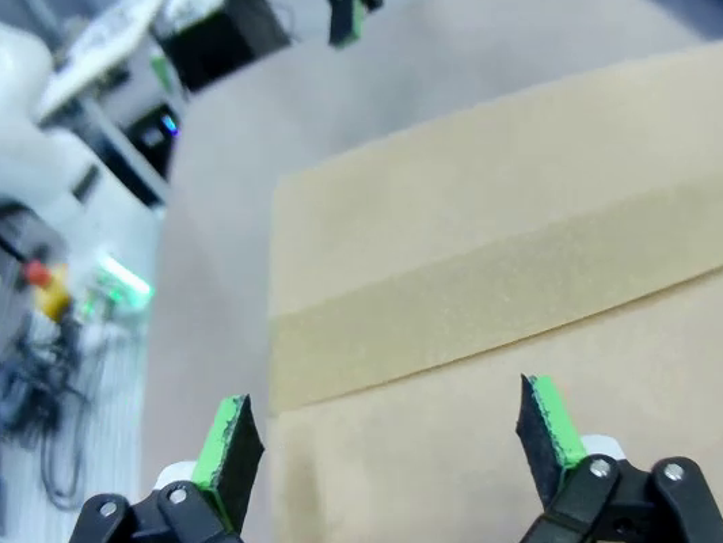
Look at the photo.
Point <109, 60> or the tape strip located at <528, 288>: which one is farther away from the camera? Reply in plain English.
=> Point <109, 60> is further.
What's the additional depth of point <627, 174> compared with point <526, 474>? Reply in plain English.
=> Looks like 5.4 cm.
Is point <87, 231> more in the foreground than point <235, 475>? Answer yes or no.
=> No
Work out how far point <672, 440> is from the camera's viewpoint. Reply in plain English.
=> It's 13.2 cm away.
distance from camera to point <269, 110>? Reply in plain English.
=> Roughly 56.1 cm from the viewpoint.
